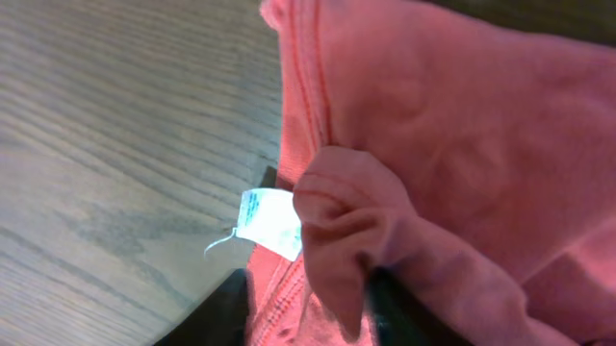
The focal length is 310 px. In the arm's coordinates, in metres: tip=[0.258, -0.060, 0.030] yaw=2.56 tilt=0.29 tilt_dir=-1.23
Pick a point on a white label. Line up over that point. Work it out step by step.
White label: pixel (268, 220)
Going straight down, the gripper lands at: (307, 284)
Error right in the picture ≈ -0.026 m
Error up in the picture ≈ 0.003 m
Picture right, in the arm's axes = (cos(yaw), sin(yaw)) = (cos(2.56), sin(2.56)) = (-0.836, 0.549)
Picture up, in the arm's axes = (-sin(yaw), cos(yaw)) = (-0.549, -0.836)
Move = error right · picture right + error up · picture up = -0.026 · (-0.836, 0.549) + 0.003 · (-0.549, -0.836) = (0.020, -0.017) m
Goal = tip + move = (0.258, -0.060) + (0.020, -0.017) = (0.278, -0.077) m
Distance to move = √(0.020² + (-0.017)²) = 0.026 m
Lined up to begin with (within 0.02 m)? 0.026 ≥ 0.02, so no
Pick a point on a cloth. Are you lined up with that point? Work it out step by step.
Cloth: pixel (463, 196)
Going straight down, the gripper lands at: (307, 284)
Error right in the picture ≈ 0.045 m
Error up in the picture ≈ 0.024 m
Picture right, in the arm's axes = (cos(yaw), sin(yaw)) = (cos(2.56), sin(2.56)) = (-0.836, 0.549)
Picture up, in the arm's axes = (-sin(yaw), cos(yaw)) = (-0.549, -0.836)
Move = error right · picture right + error up · picture up = 0.045 · (-0.836, 0.549) + 0.024 · (-0.549, -0.836) = (-0.051, 0.005) m
Goal = tip + move = (0.258, -0.060) + (-0.051, 0.005) = (0.207, -0.055) m
Distance to move = √((-0.051)² + 0.005²) = 0.051 m
Lined up (within 0.02 m)? 0.051 ≥ 0.02, so no
